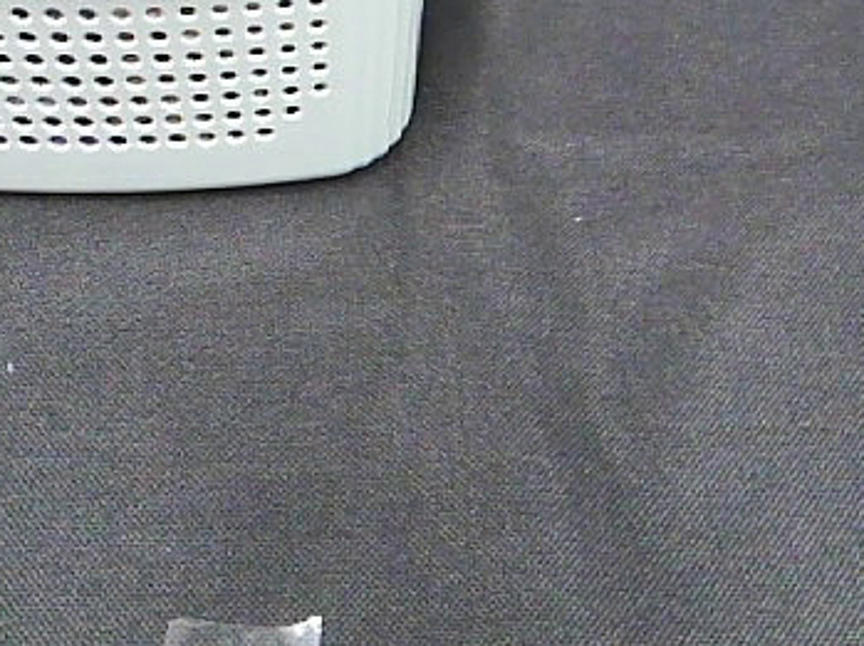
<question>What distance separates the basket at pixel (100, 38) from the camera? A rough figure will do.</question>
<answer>Around 378 mm.</answer>
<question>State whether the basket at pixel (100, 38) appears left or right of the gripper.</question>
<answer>Left.</answer>
